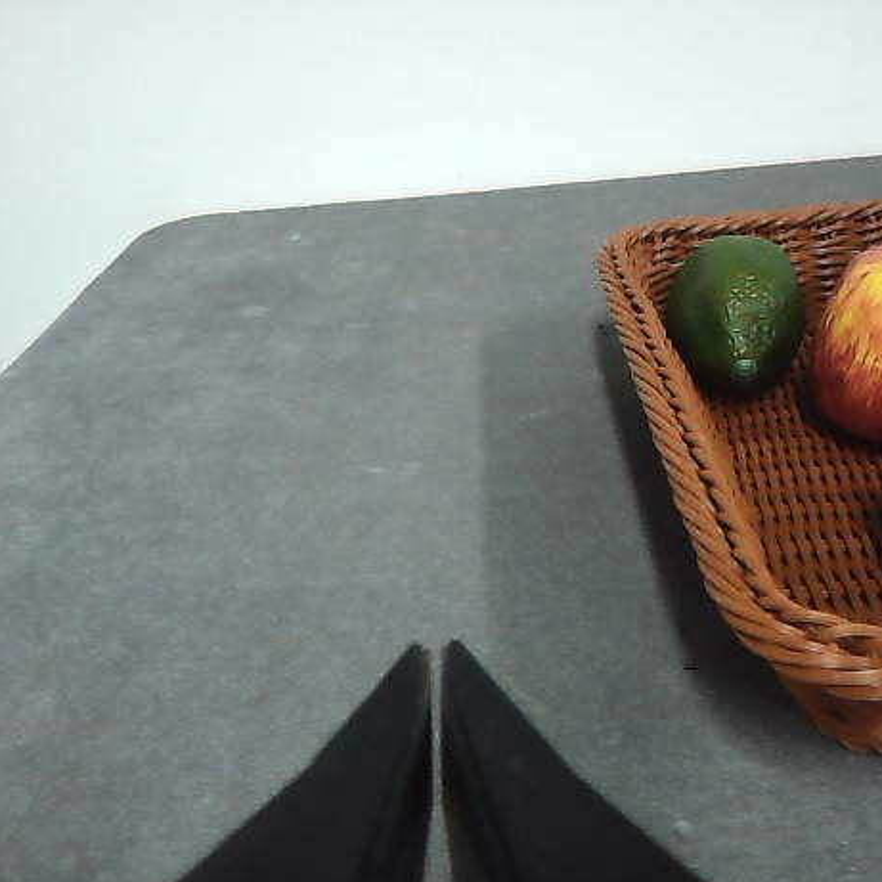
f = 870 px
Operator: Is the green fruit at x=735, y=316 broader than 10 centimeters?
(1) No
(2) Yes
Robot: 1
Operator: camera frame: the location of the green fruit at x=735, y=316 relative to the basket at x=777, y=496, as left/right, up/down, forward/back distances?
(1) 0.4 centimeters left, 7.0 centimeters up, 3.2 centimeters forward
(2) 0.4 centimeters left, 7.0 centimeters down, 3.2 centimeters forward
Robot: 1
